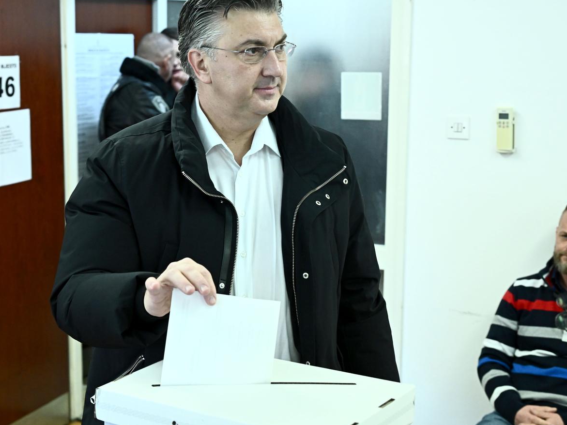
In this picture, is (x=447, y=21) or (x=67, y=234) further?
(x=447, y=21)

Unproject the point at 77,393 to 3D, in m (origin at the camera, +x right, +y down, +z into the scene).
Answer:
(-0.95, 0.84, 3.72)

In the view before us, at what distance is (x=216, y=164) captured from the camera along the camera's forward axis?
151 cm

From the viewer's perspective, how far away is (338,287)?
159 cm

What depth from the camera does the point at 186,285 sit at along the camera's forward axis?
1080 mm

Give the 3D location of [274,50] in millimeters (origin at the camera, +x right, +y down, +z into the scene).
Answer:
(-17, -293, 1458)

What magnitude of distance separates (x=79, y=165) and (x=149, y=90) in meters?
0.50

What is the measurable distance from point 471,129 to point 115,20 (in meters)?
2.38

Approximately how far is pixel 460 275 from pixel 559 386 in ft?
1.80

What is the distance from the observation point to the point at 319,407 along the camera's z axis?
1.05m

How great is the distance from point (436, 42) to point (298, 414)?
81.4 inches

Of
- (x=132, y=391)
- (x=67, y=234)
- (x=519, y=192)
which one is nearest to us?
(x=132, y=391)

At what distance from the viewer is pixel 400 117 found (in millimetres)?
2927

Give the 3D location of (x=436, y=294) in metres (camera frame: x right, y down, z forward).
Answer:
(0.56, 0.30, 2.99)

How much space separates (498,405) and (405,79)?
116 cm

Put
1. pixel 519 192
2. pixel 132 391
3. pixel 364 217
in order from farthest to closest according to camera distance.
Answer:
pixel 519 192 → pixel 364 217 → pixel 132 391

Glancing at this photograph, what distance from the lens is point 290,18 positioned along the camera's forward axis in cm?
317

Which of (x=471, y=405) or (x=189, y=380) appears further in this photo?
(x=471, y=405)

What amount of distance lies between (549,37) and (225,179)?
63.1 inches

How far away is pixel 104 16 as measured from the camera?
14.2 ft

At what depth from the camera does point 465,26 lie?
2775 millimetres

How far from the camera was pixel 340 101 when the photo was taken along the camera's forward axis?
3.13m

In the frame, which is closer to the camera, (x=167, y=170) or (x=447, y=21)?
(x=167, y=170)
